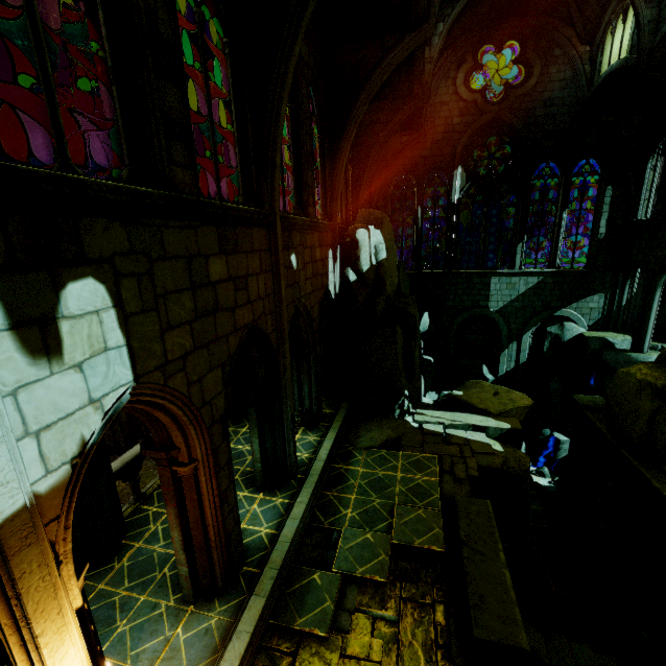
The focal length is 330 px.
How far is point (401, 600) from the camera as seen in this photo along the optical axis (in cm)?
655

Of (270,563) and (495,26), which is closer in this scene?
(270,563)

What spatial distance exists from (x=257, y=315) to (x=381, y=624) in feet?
20.8

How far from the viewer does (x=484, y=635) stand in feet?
18.3

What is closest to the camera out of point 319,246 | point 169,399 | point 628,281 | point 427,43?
point 169,399

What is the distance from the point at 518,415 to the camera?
1286cm

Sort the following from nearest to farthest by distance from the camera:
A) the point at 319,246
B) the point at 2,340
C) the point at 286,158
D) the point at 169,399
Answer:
the point at 2,340
the point at 169,399
the point at 286,158
the point at 319,246

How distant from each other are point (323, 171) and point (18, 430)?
11711 mm

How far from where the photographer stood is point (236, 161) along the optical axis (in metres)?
6.68

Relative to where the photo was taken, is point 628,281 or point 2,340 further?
point 628,281

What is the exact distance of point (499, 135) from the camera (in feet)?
68.8

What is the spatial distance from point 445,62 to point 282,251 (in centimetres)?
2041

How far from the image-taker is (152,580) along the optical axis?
6.64 meters

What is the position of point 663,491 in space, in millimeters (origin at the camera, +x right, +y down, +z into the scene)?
(9967, 4766, 10082)

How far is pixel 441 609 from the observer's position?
6.38 m

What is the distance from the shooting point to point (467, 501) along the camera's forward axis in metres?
8.40

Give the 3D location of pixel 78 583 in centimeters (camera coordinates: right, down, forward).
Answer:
(-271, 266, 356)

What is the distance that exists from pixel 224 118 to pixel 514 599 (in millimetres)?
10980

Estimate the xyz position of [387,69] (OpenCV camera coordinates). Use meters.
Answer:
(1.86, -8.93, 11.31)

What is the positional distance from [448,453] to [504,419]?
320 cm

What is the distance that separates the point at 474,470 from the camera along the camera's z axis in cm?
991

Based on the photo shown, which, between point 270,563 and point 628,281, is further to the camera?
point 628,281

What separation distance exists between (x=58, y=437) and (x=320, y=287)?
917cm
